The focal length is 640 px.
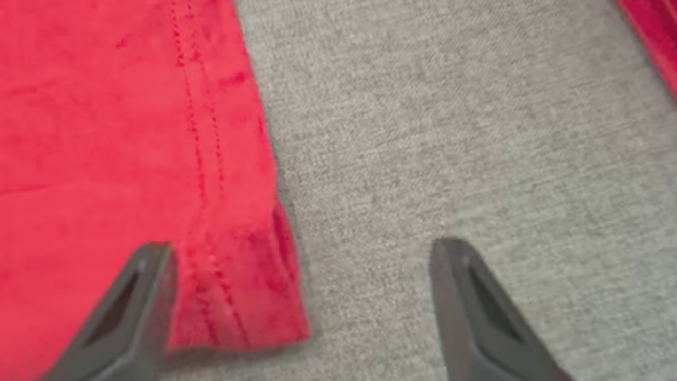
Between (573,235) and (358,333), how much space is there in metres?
0.048

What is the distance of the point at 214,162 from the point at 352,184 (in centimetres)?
3.1

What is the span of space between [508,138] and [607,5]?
46 millimetres

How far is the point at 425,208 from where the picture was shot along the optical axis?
0.459 feet

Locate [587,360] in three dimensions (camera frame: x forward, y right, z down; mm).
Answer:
(122, 46, 31)

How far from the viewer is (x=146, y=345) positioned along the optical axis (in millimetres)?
87

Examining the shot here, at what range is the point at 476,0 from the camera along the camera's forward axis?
16.9 centimetres

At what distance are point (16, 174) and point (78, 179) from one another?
1.6cm

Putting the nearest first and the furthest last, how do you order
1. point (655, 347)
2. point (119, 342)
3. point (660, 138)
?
point (119, 342) < point (655, 347) < point (660, 138)

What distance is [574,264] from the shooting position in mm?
131

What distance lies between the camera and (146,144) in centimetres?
14.8

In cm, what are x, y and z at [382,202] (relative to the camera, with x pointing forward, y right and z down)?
(14.2, 1.0, 0.3)

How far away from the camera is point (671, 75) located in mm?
147

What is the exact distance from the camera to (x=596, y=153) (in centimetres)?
14.2

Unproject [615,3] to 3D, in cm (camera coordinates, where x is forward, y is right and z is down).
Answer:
(16.3, 6.7, -4.5)

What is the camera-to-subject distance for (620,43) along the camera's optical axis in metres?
0.156

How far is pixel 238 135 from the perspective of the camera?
0.148 m

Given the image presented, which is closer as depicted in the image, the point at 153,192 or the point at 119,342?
the point at 119,342

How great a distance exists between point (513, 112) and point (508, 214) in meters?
0.026

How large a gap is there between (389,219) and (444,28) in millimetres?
56

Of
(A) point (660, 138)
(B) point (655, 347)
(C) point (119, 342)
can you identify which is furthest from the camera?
(A) point (660, 138)

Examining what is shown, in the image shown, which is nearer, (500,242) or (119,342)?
(119,342)

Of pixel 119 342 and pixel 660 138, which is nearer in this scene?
pixel 119 342
